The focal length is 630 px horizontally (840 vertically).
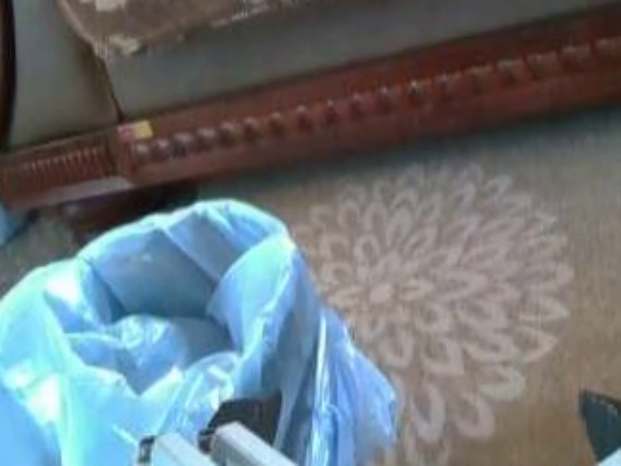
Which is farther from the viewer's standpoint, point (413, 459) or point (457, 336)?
point (457, 336)

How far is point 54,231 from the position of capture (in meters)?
1.23

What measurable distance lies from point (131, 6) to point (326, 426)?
58.5cm

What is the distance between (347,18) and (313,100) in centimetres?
10.0

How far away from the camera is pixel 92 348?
389mm

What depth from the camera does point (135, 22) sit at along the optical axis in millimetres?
789

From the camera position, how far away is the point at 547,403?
0.57 m

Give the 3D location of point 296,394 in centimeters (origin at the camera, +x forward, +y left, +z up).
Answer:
(32.3, 0.6, -6.1)

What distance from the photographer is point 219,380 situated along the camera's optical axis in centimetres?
31.6

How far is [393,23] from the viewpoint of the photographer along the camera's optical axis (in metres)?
0.78

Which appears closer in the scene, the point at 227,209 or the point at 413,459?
the point at 227,209

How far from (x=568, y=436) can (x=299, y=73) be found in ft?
1.64

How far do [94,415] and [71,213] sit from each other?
33.49 inches

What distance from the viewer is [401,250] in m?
0.81

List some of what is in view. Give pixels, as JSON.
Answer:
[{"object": "bag", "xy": [129, 363]}]

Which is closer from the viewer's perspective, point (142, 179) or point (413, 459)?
point (413, 459)

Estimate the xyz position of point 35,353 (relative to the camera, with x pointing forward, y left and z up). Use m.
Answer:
(0.371, 0.151, -0.050)

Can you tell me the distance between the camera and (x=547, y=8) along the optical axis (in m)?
0.71
